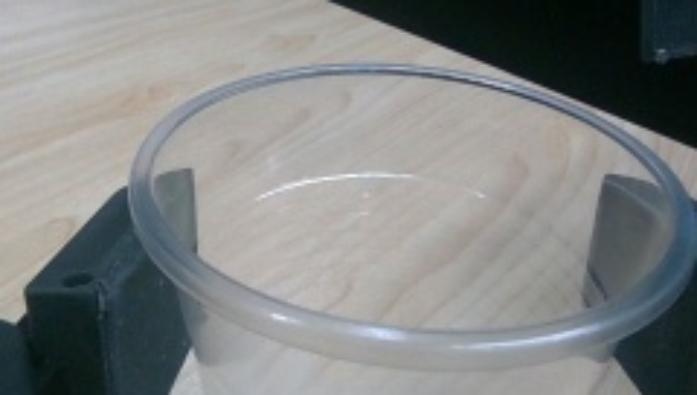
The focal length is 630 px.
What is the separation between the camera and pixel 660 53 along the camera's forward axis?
17.1cm

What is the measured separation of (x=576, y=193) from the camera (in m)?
0.098

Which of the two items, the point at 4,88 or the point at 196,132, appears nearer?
the point at 196,132

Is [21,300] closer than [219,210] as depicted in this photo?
No

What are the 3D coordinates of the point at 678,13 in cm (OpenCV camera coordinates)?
(8.7, -4.9, 16.8)

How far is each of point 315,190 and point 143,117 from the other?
21.5cm

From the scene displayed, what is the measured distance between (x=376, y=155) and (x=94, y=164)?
0.629 feet

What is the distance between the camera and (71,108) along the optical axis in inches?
11.45

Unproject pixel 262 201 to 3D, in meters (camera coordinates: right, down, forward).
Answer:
(-0.014, 0.001, 0.101)

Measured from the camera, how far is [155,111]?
11.81 inches

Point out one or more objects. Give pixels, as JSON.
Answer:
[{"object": "clear plastic cup", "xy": [405, 329]}]

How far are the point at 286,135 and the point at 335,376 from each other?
45 mm

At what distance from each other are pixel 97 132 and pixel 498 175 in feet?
0.740

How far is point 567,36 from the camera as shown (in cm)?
100.1

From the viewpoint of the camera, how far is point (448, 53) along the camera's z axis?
15.95 inches

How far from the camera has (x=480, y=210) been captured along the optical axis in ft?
0.332

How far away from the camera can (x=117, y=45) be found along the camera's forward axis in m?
0.353

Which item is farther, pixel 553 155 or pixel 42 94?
pixel 42 94
